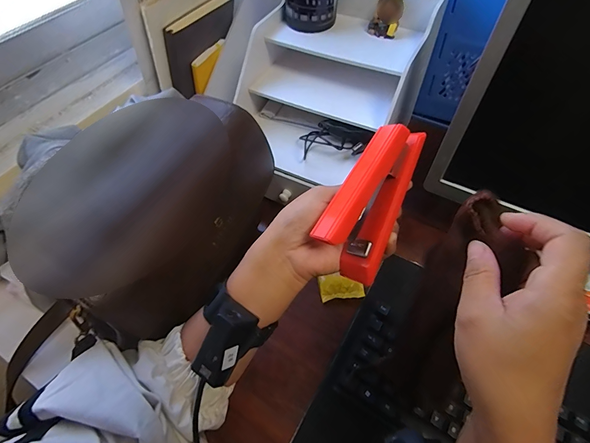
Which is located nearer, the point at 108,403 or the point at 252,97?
the point at 108,403

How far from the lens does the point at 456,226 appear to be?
24.3 cm

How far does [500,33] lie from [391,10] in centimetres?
20.4

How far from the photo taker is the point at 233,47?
57.9cm

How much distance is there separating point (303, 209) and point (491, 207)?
141 mm

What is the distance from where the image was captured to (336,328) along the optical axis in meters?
0.438

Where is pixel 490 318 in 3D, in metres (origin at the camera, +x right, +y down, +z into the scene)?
(0.113, 0.056, 0.192)

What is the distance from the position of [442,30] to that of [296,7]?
0.243 metres

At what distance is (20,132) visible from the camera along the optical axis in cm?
48.6

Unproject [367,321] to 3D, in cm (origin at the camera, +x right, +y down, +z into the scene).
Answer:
(9.3, 12.9, 42.7)

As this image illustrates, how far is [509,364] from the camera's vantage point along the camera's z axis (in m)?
0.178

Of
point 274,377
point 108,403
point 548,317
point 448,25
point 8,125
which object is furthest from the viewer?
point 448,25

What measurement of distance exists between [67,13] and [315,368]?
0.608 m

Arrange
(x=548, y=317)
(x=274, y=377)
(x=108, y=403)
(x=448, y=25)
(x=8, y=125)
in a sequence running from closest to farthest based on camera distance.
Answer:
(x=548, y=317) → (x=108, y=403) → (x=274, y=377) → (x=8, y=125) → (x=448, y=25)

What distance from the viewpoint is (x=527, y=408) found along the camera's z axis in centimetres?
17.8

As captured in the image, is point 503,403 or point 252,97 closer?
point 503,403

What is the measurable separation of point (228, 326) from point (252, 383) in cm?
19.9

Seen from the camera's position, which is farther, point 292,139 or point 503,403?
point 292,139

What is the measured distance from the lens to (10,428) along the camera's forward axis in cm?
23.2

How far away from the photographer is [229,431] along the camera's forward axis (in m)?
0.383

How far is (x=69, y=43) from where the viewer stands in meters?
0.500

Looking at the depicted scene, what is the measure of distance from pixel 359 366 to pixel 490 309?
0.749 ft

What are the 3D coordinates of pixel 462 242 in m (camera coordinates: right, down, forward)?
(0.121, 0.015, 0.241)
